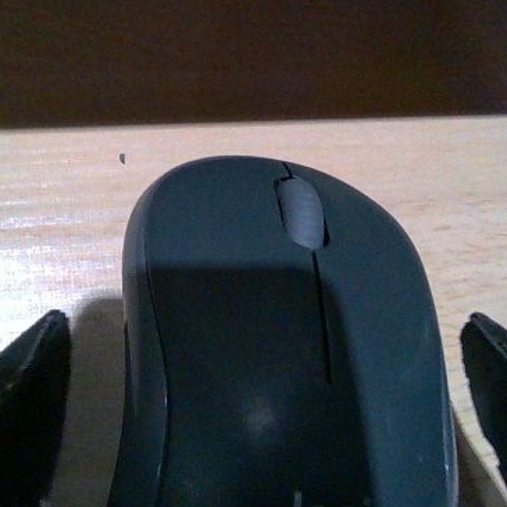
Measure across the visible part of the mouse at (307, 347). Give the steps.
Actual size: about 5.2 cm
Edge pixels: (125, 347), (441, 347)
Apparent size = 441 - 125 = 316 px
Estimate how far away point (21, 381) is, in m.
0.085
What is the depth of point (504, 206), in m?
0.149
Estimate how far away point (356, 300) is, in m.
0.093
